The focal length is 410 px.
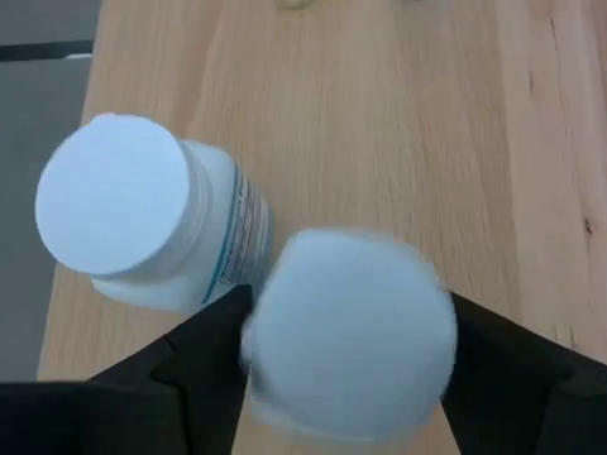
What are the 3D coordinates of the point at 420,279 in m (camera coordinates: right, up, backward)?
(0.023, -0.010, -0.080)

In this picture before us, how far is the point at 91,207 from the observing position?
9.4cm

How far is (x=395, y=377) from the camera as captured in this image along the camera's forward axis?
7.5 centimetres

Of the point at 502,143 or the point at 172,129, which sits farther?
the point at 502,143

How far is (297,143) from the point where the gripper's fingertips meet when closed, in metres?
0.092

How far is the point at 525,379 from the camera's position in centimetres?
6.3

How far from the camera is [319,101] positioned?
184mm

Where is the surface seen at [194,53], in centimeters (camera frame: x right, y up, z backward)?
(-5.4, 8.5, -20.0)

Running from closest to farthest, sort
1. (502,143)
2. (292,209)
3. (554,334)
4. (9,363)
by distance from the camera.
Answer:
1. (292,209)
2. (554,334)
3. (502,143)
4. (9,363)

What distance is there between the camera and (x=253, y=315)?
0.087m

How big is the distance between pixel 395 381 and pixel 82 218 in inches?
3.04

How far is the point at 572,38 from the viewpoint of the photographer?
1.082 feet

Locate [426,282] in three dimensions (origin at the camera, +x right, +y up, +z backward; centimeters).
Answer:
(2.4, -1.1, -8.1)

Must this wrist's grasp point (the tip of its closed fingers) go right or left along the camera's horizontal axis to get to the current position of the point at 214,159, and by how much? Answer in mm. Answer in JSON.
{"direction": "left", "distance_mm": 33}

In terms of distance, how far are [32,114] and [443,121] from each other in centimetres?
149.4

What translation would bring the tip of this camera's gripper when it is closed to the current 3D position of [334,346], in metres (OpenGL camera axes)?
(-0.002, -0.002, 0.033)

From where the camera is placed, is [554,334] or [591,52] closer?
[554,334]

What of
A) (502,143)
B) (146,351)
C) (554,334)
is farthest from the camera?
(502,143)

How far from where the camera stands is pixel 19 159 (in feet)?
4.349

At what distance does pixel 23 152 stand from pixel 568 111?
1529 millimetres

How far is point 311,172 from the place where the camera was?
0.578 feet

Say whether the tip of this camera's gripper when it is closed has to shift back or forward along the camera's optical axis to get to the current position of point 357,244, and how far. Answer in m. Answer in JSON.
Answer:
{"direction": "back", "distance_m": 0.027}

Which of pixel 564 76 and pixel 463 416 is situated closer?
pixel 463 416

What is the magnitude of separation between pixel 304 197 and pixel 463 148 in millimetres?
198

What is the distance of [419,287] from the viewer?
7.9 cm

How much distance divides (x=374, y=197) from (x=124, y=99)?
0.429 ft
